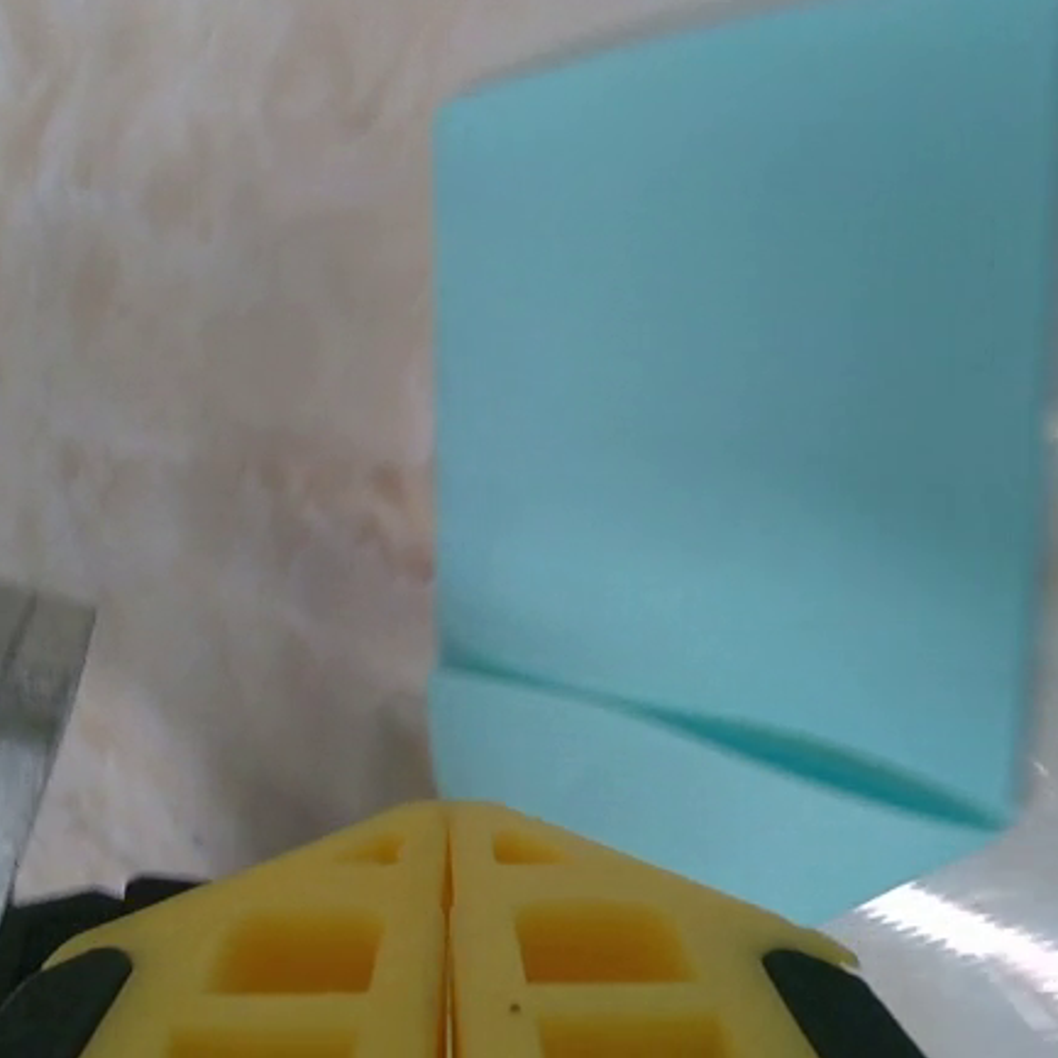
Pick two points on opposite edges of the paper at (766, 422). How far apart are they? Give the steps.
Physical span ≈ 9.3 cm
Edges: (438, 406), (1041, 437)
Span in the image = √((1041 - 438)² + (437 - 406)²) = 604 px
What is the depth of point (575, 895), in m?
0.07
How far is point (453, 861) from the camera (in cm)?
7.6
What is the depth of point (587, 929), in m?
0.07
